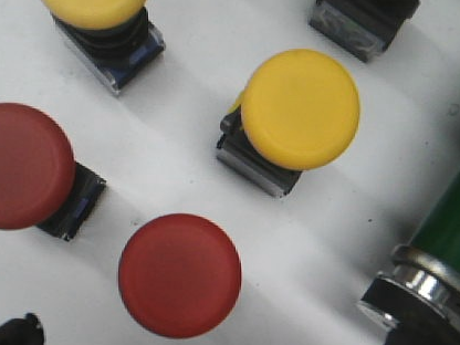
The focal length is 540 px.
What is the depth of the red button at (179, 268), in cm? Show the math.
True size ≈ 3.8 cm
Opposite edges: (179, 213), (179, 337)
Size in the image = 337 - 213 = 124 px
Depth = focal length * true size / size in the image = 540 * 3.8 / 124 = 16.5 cm
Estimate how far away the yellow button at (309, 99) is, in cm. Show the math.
True size ≈ 3.8 cm
Opposite edges: (258, 152), (342, 67)
Size in the image = sqrt((342 - 258)^2 + (152 - 67)^2) = 120 px
Depth = focal length * true size / size in the image = 540 * 3.8 / 120 = 17.1 cm
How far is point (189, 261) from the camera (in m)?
0.166
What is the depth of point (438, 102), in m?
0.255
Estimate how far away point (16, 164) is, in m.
0.162
